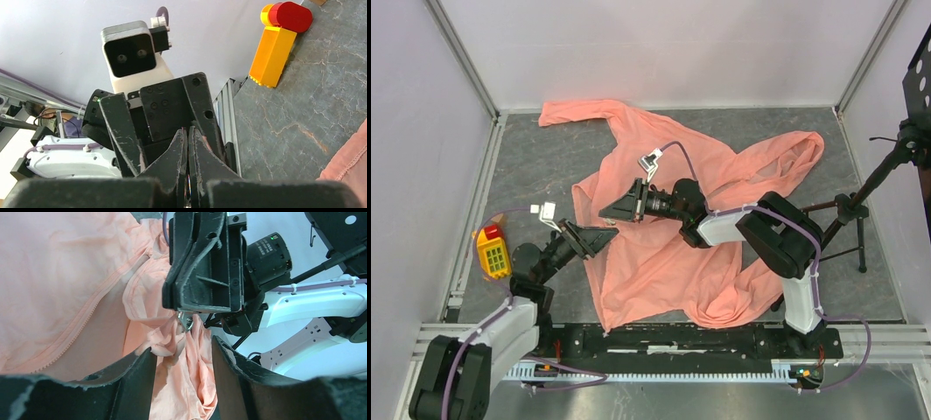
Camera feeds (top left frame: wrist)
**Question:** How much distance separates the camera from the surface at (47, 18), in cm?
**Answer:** 60.5 cm

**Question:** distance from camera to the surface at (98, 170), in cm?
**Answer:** 37.7 cm

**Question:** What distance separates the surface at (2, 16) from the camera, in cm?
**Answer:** 60.9 cm

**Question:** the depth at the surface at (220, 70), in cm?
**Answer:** 65.9 cm

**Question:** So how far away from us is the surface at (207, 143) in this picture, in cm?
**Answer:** 18.7 cm

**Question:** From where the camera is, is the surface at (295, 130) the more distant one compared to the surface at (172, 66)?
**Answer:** Nope

